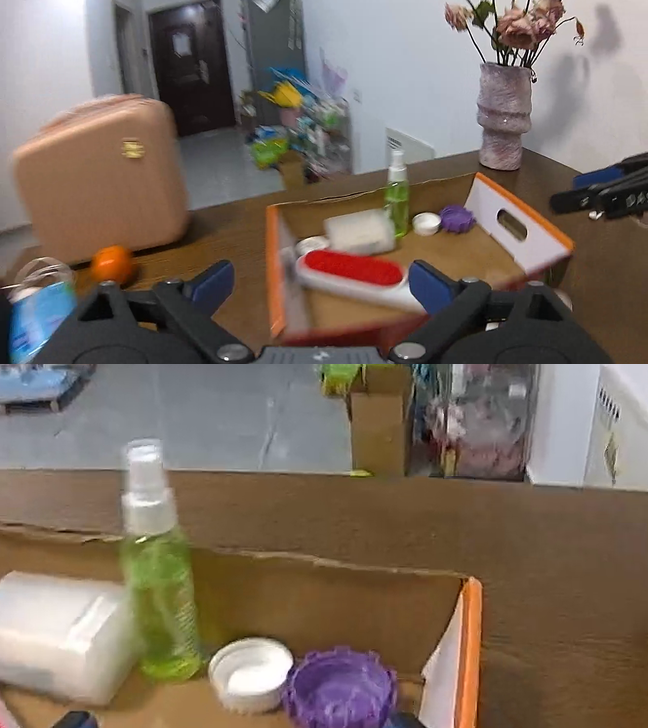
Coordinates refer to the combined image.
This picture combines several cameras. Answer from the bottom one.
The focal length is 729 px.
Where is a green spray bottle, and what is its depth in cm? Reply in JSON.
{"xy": [159, 574], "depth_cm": 34.2}
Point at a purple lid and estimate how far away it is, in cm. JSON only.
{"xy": [339, 696], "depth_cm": 33.7}
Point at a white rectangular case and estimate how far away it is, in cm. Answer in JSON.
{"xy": [45, 635], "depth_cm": 35.6}
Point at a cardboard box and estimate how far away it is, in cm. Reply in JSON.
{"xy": [466, 632], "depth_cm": 29.5}
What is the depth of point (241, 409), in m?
2.691
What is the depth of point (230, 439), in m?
2.471
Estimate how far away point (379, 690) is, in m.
0.334
